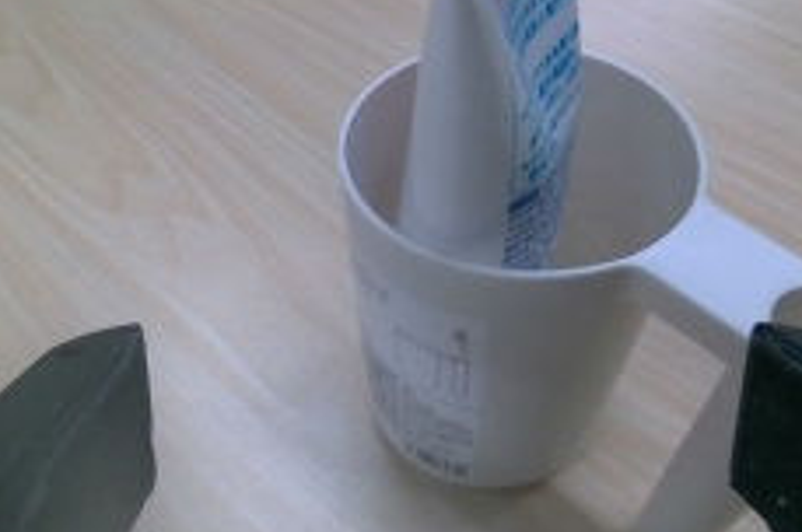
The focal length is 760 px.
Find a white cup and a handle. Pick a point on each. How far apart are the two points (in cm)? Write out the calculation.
White cup: at (495, 344), depth: about 15.5 cm
Handle: at (723, 281), depth: about 13.3 cm
Difference across the image: about 3.9 cm
Depth difference = 15.5 - 13.3 = 2.2 cm
Total distance = sqrt(difference across the image^2 + depth difference^2) = sqrt(3.9^2 + 2.2^2) = 4.5 cm
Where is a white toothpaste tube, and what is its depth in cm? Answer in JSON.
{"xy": [502, 47], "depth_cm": 11.6}
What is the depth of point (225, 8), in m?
0.376
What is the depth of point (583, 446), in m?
0.212
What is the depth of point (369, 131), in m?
0.173
